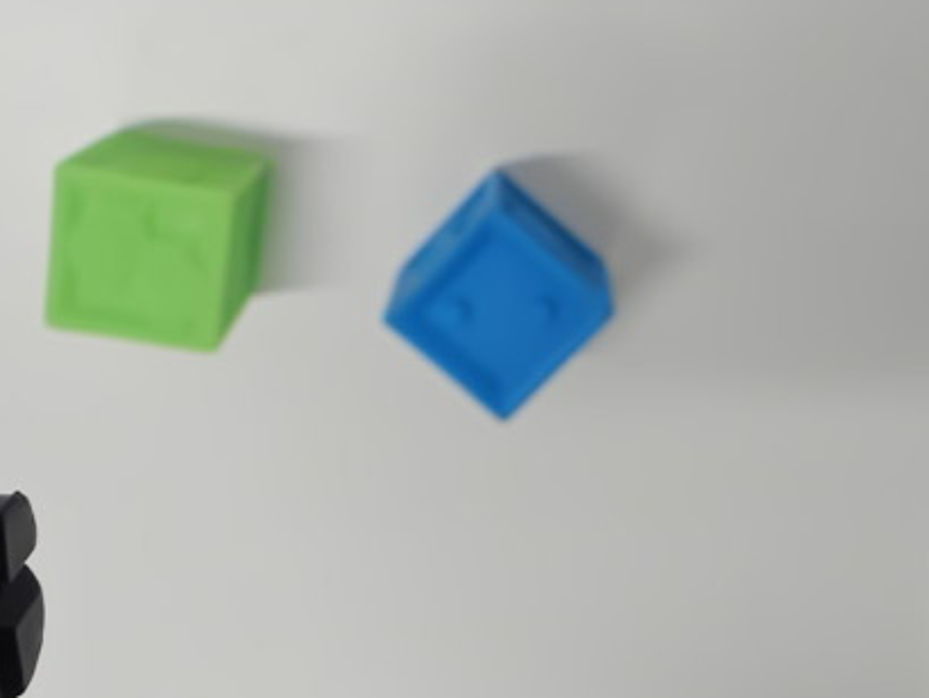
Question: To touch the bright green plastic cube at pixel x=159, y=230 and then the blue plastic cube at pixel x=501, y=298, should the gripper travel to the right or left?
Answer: right

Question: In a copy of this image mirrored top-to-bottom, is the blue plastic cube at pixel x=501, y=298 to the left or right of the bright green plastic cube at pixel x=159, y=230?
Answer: right

